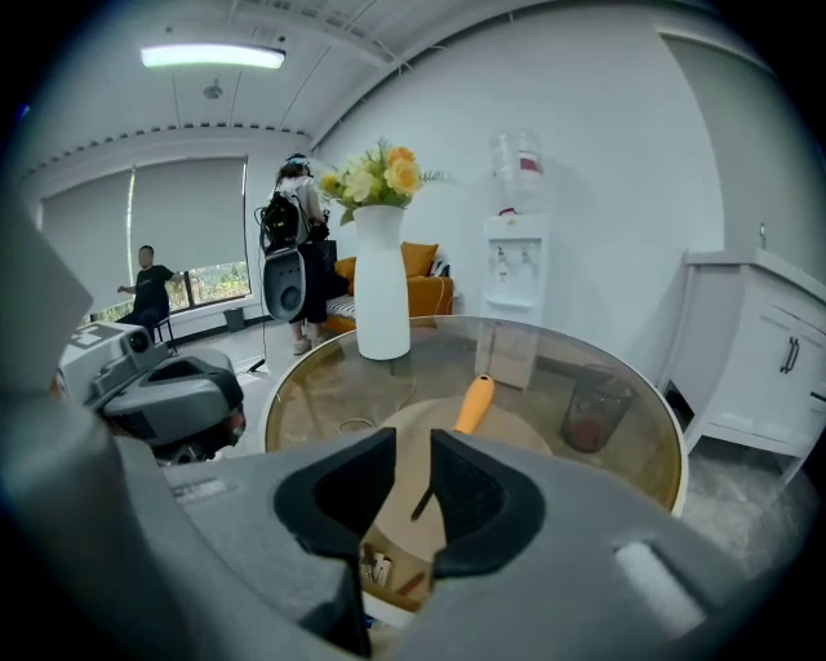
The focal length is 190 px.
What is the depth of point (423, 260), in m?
1.383
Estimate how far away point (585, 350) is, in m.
0.336
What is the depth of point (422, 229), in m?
1.470
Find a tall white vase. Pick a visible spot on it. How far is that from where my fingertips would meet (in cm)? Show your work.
Where the fingertips would meet: pixel (402, 423), depth ≈ 10.7 cm
Tall white vase: pixel (382, 322), depth ≈ 30.6 cm
Ahead = object depth - fingertip depth = 30.6 - 10.7 = 19.9 cm
Right of the fingertips ≈ -4.4 cm
Down from the fingertips ≈ -6.8 cm
Total distance = √(ahead² + right² + down²) = √(19.9² + (-4.4)² + (-6.8)²) = 21.5 cm
